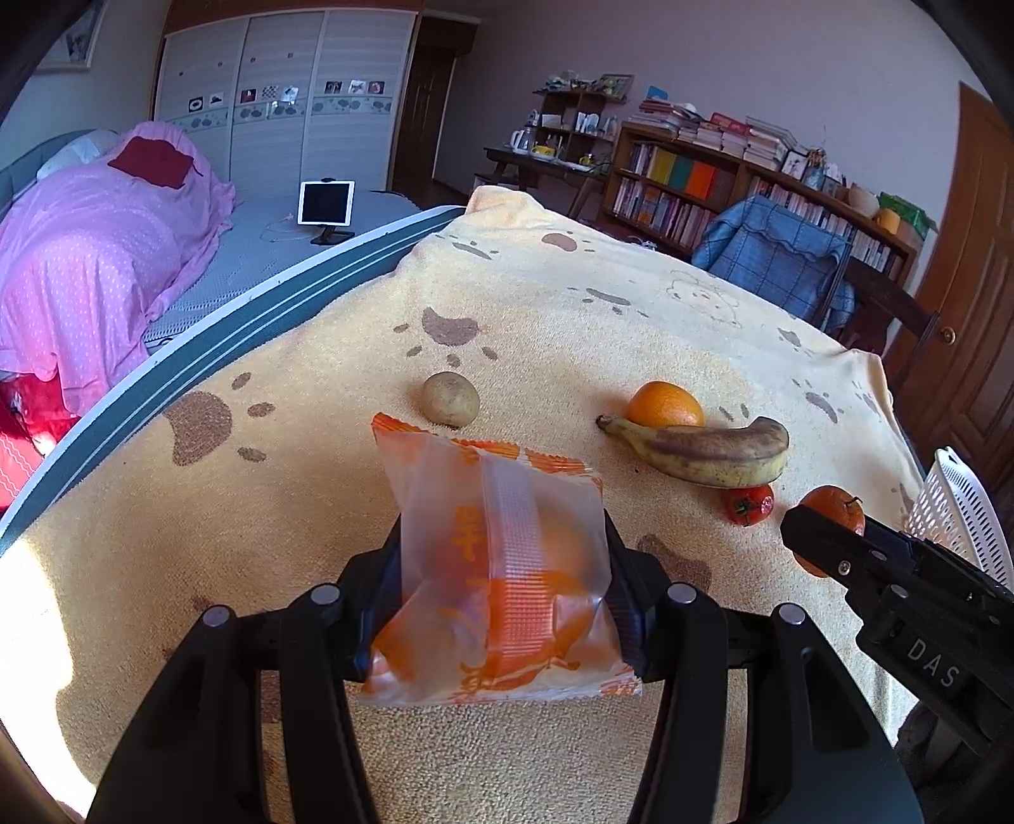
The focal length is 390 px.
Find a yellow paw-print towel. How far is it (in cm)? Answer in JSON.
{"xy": [539, 304], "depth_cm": 28.7}
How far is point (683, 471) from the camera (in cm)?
15.6
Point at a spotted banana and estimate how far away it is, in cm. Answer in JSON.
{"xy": [704, 449], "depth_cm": 15.2}
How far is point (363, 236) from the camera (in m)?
0.40
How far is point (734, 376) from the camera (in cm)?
28.1
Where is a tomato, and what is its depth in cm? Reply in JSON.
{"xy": [750, 504], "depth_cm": 16.6}
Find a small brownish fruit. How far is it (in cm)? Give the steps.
Pixel: (450, 398)
Edge pixels: (420, 391), (479, 407)
Apparent size = sqrt((479 - 420)**2 + (407 - 391)**2) = 61 px
True size ~ 2.9 cm
Distance from the camera = focal length * true size / apparent size = 390 * 2.9 / 61 = 18.5 cm
